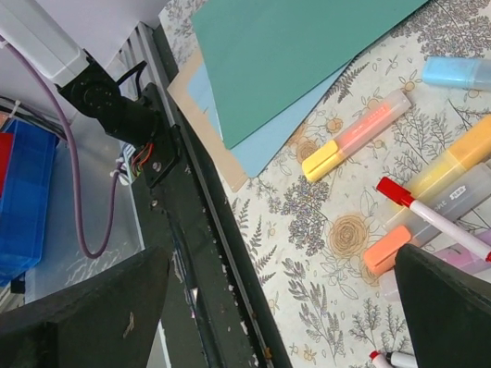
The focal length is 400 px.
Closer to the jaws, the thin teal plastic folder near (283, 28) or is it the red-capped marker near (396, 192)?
The answer is the red-capped marker.
